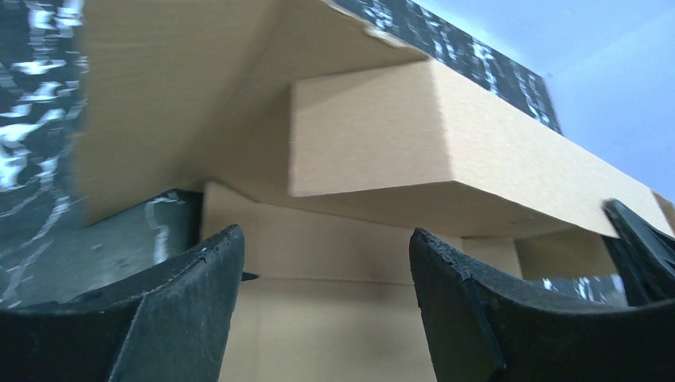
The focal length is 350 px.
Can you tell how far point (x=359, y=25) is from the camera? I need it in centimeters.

12.4 centimeters

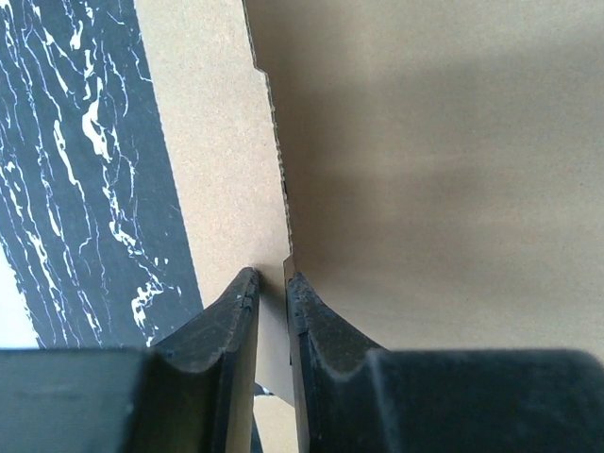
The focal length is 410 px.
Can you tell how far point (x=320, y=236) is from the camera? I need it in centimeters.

21.3 centimeters

